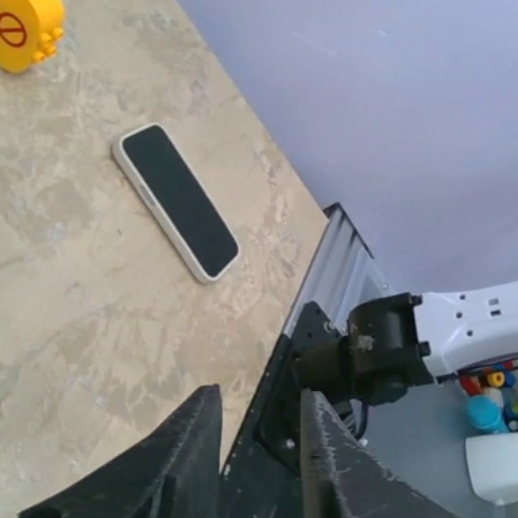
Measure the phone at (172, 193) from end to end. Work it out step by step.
Real size ≈ 15.1 cm
Edge pixels: (132, 132), (225, 273)
Size in the image = √((225 - 132)² + (273 - 132)²) = 169 px
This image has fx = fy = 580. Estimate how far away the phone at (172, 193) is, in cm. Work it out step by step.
Depth = focal length · real size / size in the image = 580 · 15.1 / 169 = 51.8 cm
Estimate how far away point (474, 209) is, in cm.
75.7
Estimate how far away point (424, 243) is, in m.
0.807
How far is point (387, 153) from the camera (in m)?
0.741
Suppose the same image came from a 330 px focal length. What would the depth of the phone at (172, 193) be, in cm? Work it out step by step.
Depth = focal length · real size / size in the image = 330 · 15.1 / 169 = 29.5 cm
